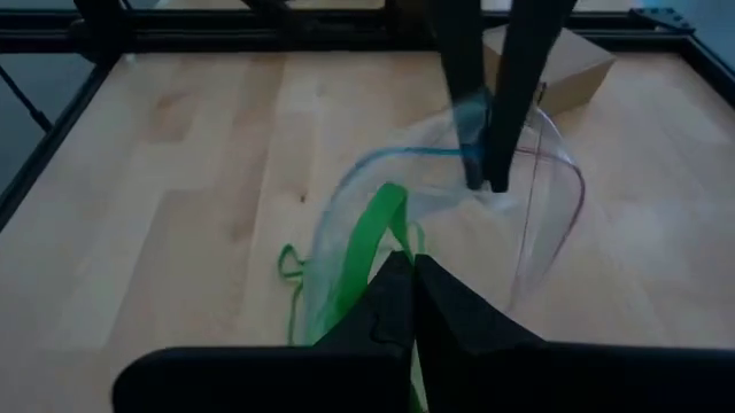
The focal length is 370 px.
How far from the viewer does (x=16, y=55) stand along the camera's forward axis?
1.483 ft

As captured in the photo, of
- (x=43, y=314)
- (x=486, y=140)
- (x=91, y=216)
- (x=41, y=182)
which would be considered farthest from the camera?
(x=41, y=182)

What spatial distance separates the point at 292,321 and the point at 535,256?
194 mm

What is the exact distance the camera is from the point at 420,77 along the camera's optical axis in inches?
17.29

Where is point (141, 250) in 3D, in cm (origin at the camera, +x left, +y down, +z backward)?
(18.1, 3.3, -29.1)

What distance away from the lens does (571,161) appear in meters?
0.36

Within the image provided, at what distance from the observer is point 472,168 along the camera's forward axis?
111mm

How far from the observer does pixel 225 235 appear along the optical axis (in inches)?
11.87

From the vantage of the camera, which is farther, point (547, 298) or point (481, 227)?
point (481, 227)

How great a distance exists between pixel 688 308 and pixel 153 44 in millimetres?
605

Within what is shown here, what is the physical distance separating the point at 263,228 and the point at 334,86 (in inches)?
7.92

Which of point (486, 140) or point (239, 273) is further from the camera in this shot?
point (239, 273)

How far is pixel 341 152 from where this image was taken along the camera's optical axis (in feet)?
1.19

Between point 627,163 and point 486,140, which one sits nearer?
point 486,140

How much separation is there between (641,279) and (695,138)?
210 mm

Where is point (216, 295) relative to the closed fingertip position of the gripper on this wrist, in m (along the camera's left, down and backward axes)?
(0.124, 0.045, -0.161)

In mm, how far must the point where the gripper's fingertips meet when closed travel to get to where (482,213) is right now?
228

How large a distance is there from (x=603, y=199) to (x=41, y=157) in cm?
52.4

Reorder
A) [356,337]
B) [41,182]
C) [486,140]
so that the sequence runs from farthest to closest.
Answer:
[41,182], [486,140], [356,337]

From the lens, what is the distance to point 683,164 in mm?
364

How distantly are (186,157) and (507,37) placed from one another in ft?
1.09

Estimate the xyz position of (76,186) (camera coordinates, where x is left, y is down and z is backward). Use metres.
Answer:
(0.264, -0.019, -0.328)

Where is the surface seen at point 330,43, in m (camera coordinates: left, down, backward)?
(0.052, -0.206, -0.463)

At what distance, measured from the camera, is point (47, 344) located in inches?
9.67

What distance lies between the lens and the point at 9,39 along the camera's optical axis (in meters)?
0.45

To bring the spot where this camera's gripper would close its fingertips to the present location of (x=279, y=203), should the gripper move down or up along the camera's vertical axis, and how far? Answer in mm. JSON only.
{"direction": "up", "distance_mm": 22}

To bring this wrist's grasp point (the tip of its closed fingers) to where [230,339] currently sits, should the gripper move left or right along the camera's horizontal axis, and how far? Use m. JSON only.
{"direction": "left", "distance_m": 0.107}
